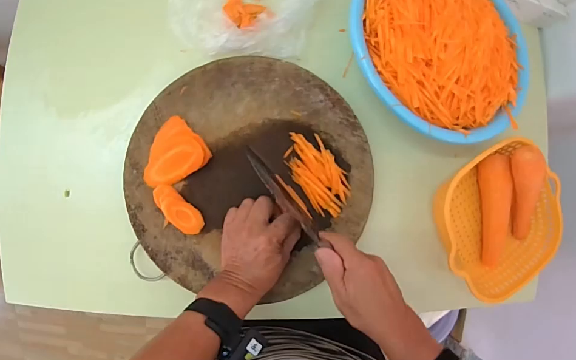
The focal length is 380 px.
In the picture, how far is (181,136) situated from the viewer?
443 millimetres

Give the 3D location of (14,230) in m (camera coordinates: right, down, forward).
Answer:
(-0.436, 0.069, 0.475)

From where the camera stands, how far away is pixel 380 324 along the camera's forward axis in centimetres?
36.7

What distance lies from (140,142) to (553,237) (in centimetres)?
64.4

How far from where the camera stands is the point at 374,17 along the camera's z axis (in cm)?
44.5

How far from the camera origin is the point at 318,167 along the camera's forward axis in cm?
49.0

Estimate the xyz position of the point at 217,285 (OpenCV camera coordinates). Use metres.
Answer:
(-0.084, 0.123, 0.424)

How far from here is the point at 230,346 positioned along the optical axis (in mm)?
388

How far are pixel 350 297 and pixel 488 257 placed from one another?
0.991 feet

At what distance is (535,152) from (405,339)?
0.351 m

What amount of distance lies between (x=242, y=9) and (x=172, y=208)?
301 millimetres

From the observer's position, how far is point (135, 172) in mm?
466

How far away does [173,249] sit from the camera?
0.473 meters

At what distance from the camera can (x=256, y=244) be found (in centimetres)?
43.1

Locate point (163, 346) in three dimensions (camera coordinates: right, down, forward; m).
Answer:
(-0.121, 0.159, 0.323)

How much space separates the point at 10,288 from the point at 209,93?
450 millimetres

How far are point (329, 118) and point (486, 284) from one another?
360 millimetres

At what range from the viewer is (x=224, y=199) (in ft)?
1.571
